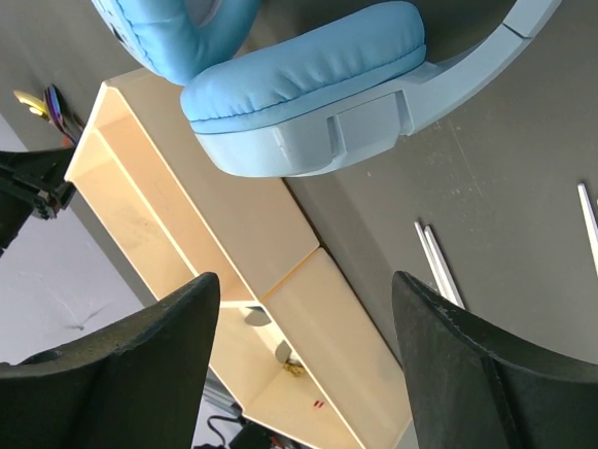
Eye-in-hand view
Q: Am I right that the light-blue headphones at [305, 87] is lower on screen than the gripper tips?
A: no
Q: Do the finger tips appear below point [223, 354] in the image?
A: no
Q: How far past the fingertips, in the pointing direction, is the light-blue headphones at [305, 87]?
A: 0.036 meters
